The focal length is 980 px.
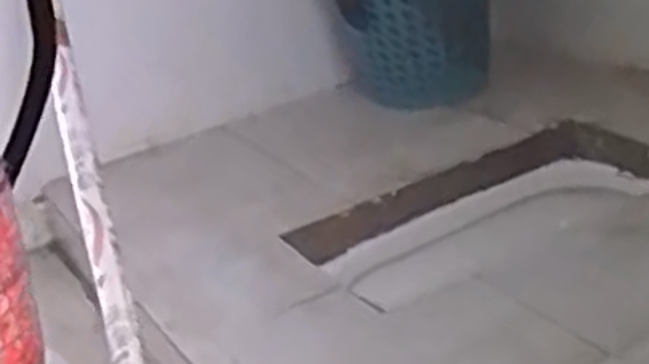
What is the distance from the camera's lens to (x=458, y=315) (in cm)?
107.0

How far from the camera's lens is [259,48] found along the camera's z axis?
1.675m

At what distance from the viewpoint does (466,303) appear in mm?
1085

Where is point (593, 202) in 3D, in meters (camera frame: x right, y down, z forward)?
(0.392, 0.031, 1.402)

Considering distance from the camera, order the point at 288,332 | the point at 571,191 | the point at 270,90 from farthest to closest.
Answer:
the point at 270,90 > the point at 571,191 > the point at 288,332

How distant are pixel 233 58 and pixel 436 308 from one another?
74.9 centimetres

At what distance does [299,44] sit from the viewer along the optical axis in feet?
5.409

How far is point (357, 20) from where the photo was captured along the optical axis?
5.255ft

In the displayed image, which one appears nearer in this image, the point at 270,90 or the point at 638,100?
the point at 638,100

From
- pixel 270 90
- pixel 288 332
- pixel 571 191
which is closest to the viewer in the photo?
pixel 288 332

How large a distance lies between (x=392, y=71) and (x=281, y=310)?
647 millimetres

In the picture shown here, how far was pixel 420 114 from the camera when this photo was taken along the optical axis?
5.344 ft

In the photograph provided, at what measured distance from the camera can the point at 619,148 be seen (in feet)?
4.747

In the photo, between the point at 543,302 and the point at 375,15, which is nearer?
the point at 543,302

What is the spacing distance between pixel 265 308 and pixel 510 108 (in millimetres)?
673

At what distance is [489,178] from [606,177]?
17.6 cm

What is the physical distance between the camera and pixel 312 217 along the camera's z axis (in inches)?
53.67

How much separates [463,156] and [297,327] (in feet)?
1.923

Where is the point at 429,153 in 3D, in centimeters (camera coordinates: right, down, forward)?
(16.9, -4.6, 156.4)

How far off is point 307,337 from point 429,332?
0.424ft

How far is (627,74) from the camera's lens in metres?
1.723

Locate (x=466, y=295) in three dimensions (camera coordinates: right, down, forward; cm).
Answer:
(16.3, 13.1, 111.5)

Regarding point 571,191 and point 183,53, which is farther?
point 183,53
